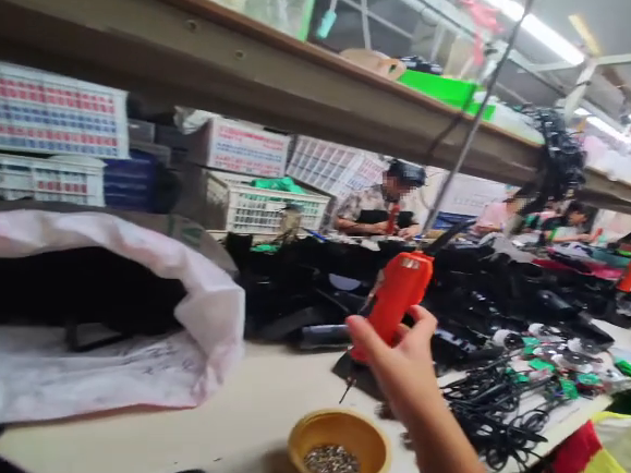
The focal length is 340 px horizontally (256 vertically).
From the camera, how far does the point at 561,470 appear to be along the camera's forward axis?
444 millimetres

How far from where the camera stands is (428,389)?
10.33 inches

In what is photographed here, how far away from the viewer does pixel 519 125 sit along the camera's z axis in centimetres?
65.1

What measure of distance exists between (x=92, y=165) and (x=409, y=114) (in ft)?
5.148

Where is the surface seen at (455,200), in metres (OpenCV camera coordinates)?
(1.224, -0.405, 2.921)

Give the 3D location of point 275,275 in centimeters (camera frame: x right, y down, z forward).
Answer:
(-8.6, 11.8, 77.8)

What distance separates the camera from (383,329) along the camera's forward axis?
0.348 metres

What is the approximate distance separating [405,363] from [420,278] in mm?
106

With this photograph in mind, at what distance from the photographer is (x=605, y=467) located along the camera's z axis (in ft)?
1.251

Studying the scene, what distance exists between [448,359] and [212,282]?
45.7cm

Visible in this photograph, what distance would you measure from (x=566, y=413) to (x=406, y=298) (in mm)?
448

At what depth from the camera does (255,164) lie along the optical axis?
9.011 ft

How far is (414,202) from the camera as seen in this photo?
1.869m

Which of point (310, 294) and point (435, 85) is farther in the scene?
point (310, 294)

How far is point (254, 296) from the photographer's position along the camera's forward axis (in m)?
0.674

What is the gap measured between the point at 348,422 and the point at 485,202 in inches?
131.81

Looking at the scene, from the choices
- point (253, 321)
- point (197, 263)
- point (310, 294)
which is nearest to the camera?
point (197, 263)

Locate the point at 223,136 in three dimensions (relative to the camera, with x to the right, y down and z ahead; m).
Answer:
(-0.613, -0.893, 2.519)

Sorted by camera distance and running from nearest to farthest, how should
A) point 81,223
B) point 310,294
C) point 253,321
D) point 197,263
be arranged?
point 81,223, point 197,263, point 253,321, point 310,294

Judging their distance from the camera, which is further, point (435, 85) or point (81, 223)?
point (435, 85)

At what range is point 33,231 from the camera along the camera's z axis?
375mm

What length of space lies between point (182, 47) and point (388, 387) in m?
0.410
